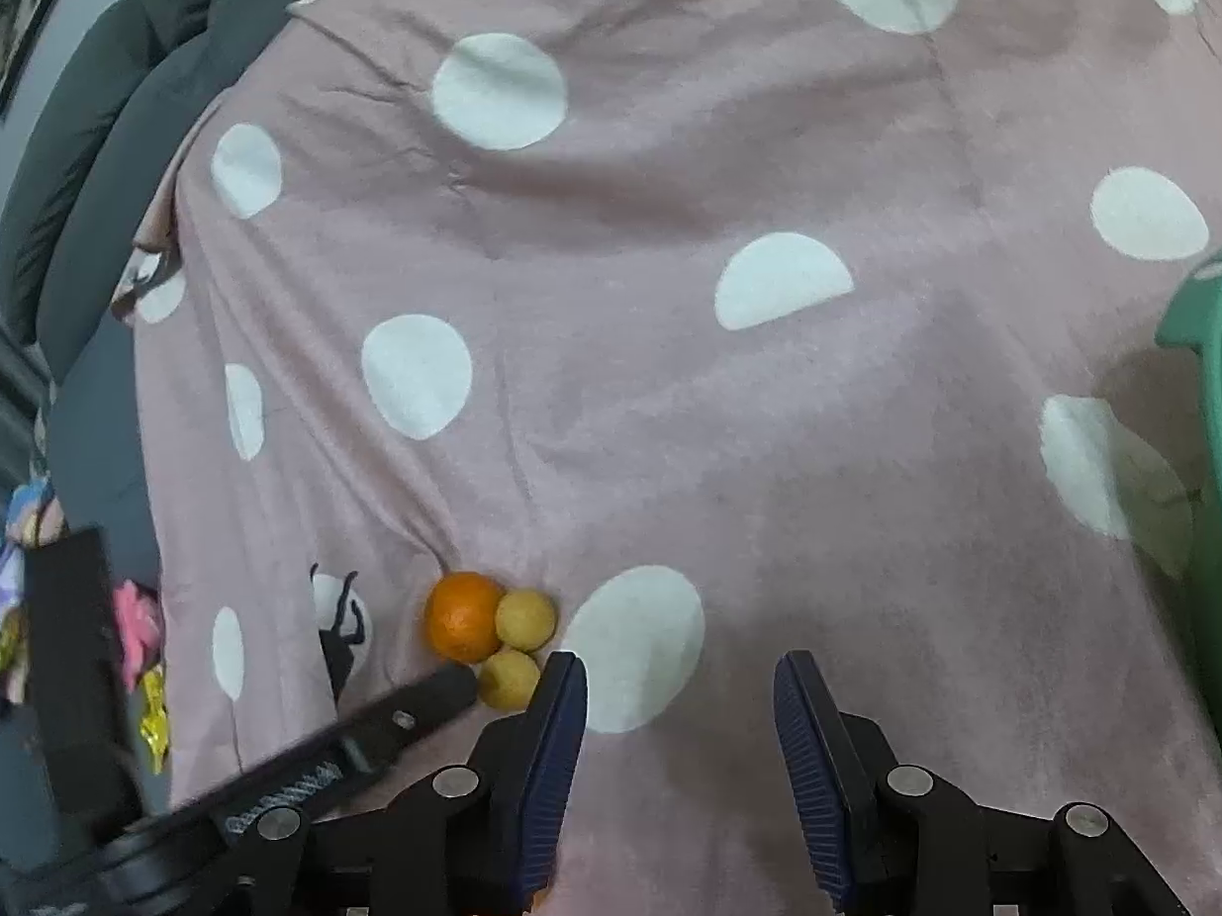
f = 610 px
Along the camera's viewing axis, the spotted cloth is 11.5 in out.
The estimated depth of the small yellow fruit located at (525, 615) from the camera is 9.7 in.
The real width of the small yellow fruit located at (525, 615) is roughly 1.0 in.
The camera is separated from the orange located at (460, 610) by 9.9 in.
